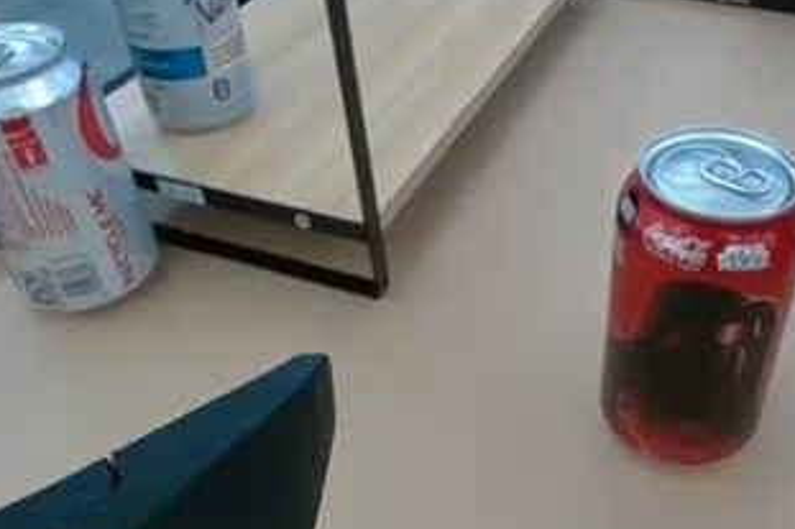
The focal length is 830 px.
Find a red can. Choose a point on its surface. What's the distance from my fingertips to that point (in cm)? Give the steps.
Where the fingertips would meet: at (600, 395), depth ≈ 11.0 cm
Red can: at (704, 300), depth ≈ 27.6 cm
Forward = object depth - fingertip depth = 27.6 - 11.0 = 16.6 cm
Right of the fingertips ≈ 5.0 cm
Down from the fingertips ≈ -0.3 cm
Straight-line distance = √(forward² + right² + down²) = √(16.6² + 5.0² + (-0.3)²) = 17.3 cm
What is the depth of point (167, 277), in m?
0.433
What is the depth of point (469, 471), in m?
0.342
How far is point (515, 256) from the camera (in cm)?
44.9
